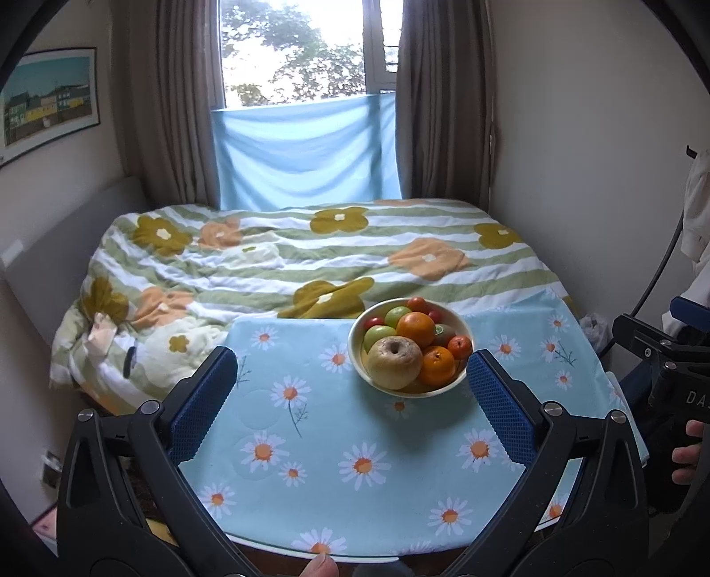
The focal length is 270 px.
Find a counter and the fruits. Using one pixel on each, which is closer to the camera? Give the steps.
Counter: at (337, 488), depth ≈ 25.0 cm
Fruits: at (406, 349), depth ≈ 33.0 cm
Compare the depths: 25.0 < 33.0
Closer to the camera: counter
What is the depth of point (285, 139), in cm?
142.4
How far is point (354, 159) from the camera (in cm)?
153.7
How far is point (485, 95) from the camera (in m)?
1.147
